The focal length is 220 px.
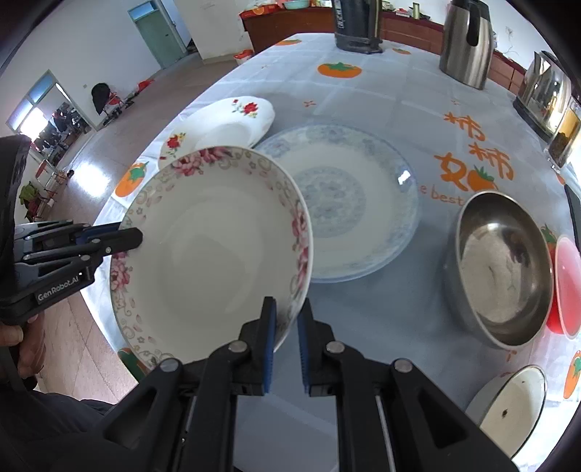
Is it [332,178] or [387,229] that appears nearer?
[387,229]

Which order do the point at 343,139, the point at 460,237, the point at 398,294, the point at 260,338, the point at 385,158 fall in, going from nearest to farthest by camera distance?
the point at 260,338 → the point at 460,237 → the point at 398,294 → the point at 385,158 → the point at 343,139

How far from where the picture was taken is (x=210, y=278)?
15.9 cm

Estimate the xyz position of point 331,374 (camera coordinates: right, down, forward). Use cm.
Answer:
(1.7, 4.5, 6.9)

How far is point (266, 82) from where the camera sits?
35.0cm

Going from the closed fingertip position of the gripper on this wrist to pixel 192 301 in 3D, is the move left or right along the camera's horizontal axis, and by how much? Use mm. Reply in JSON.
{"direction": "left", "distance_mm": 72}

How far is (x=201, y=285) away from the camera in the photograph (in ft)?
0.524

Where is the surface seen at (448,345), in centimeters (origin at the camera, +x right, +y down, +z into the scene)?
(14.1, 8.3, 13.9)

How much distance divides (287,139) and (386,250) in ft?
0.524

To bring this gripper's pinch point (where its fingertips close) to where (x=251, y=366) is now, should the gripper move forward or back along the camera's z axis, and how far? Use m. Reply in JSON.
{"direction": "back", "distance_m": 0.057}

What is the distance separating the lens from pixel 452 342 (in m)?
0.138

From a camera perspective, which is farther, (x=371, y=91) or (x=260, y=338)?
(x=371, y=91)

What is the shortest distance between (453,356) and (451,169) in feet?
0.682

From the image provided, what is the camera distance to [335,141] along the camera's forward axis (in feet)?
0.738

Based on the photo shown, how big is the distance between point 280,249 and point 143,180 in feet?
1.005

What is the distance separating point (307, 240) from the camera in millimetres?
120

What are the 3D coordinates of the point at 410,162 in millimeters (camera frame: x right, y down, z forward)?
(145, -99, 213)

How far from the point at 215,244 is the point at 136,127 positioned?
11.453ft

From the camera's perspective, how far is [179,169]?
6.62 inches

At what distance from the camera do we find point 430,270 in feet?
0.548

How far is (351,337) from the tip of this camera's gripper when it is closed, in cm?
7.2

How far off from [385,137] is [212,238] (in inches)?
9.28

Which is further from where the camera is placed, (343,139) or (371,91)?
(371,91)

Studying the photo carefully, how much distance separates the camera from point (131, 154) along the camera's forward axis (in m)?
2.012

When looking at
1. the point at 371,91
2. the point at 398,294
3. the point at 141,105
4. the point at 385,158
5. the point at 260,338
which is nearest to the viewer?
the point at 260,338

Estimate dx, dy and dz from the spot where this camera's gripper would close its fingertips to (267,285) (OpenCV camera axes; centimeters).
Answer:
(-1.2, -1.3, 1.4)

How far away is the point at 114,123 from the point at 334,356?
16.839ft
